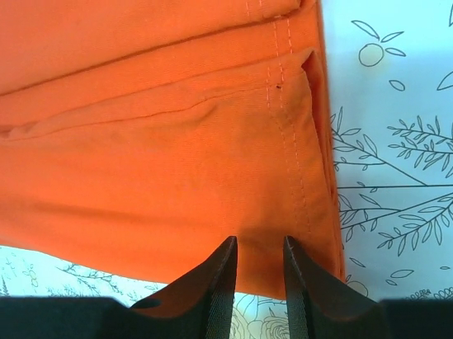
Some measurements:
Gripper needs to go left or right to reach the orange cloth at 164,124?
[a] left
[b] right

a

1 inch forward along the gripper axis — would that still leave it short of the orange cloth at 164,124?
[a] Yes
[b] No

a

